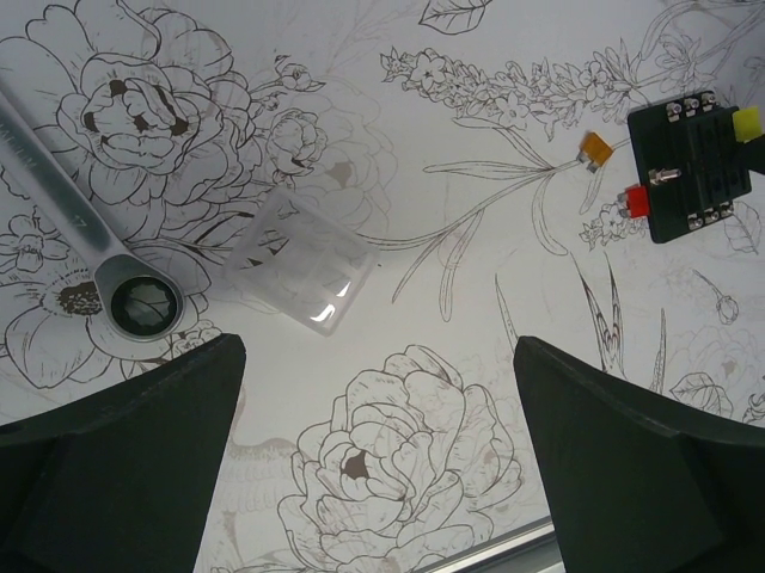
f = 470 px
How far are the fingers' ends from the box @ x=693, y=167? 0.256 meters
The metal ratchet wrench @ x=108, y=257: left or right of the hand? Left
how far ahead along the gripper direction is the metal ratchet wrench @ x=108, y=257 0.056 meters
